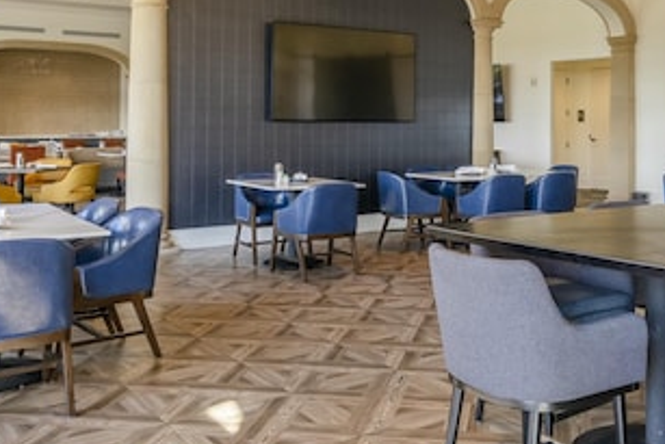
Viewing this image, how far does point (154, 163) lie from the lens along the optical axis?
25.2ft

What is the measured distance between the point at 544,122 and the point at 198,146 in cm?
782

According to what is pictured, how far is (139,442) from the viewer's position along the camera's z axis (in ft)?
11.1

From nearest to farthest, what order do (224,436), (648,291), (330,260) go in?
1. (648,291)
2. (224,436)
3. (330,260)

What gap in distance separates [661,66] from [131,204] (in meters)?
7.71

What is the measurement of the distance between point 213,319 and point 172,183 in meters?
2.93

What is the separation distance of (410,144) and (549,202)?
2.38 m

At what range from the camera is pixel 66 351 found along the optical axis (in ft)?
11.9

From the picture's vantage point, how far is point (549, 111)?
13.7 meters

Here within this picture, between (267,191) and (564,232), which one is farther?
(267,191)

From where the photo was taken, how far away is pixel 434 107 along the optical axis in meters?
9.67

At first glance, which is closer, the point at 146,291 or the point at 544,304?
the point at 544,304

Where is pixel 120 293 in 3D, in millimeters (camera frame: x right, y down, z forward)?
(-1095, 359, 4251)

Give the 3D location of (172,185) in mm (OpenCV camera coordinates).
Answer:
(-1585, -392, 7973)

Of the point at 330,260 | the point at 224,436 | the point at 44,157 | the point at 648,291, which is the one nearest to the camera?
the point at 648,291

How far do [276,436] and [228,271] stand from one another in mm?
3690

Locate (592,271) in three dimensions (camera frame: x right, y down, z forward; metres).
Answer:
(1.13, 0.22, 3.27)

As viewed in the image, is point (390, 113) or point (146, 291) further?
point (390, 113)

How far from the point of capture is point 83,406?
3.83 meters

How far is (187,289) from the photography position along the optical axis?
20.7ft

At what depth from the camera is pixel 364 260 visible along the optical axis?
24.4ft

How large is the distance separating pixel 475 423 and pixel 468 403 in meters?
0.18

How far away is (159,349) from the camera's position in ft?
15.0
